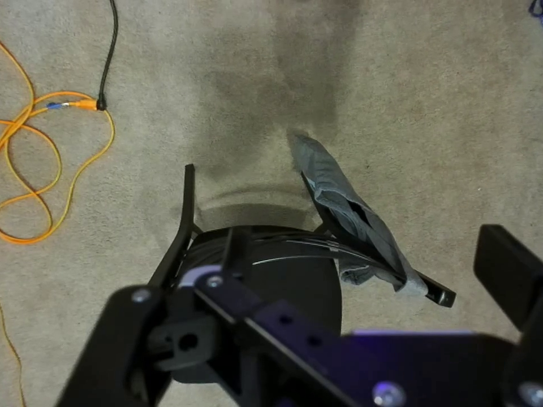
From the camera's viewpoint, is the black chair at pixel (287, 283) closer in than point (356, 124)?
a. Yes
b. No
a
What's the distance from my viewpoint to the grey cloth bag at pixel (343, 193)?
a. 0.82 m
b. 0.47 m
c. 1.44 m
a
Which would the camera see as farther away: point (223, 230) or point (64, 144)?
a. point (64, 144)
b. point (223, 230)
a
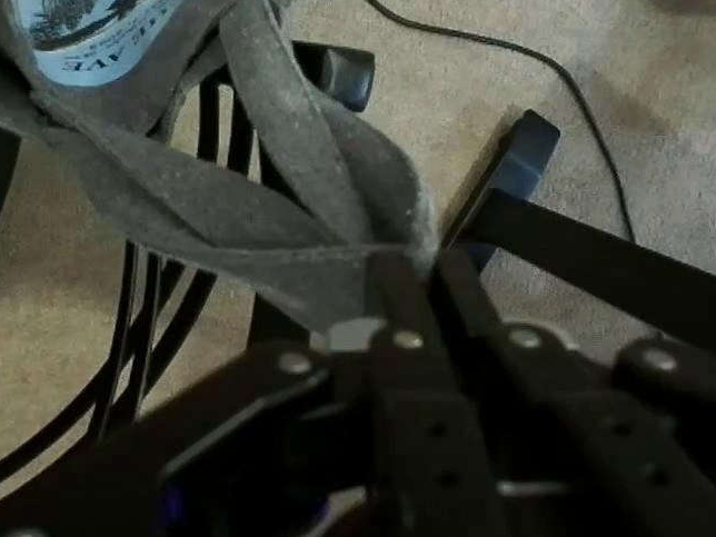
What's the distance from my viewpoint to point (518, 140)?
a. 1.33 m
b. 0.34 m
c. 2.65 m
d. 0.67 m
a
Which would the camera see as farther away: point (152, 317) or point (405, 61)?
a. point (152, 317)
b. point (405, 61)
b
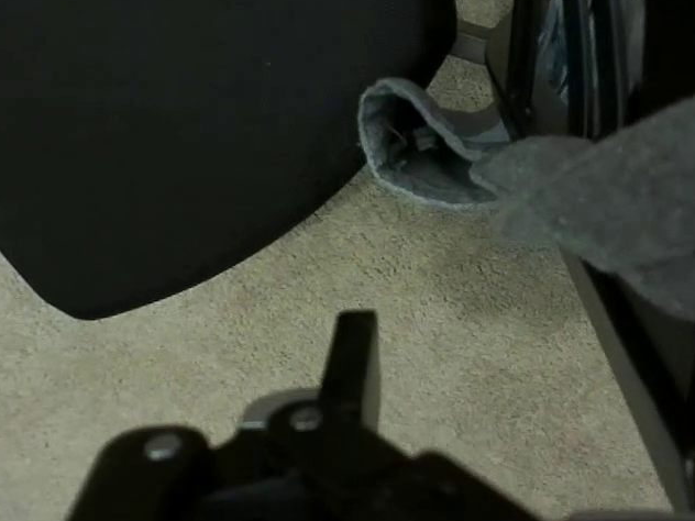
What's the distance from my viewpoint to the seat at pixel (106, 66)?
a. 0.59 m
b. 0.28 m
a
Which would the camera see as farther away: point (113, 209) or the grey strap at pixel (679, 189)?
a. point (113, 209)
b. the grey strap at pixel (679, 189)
a
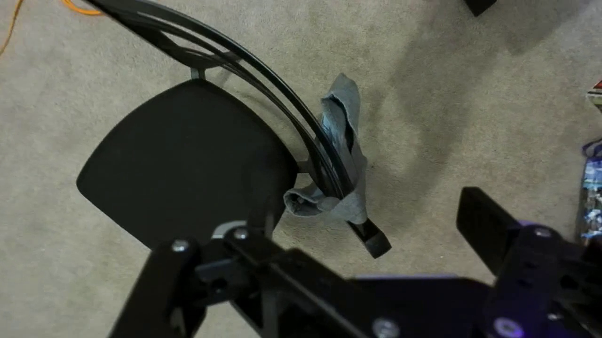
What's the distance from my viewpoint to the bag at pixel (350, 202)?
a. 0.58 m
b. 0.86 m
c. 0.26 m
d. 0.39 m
d
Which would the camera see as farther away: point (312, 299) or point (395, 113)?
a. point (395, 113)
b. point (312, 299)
a
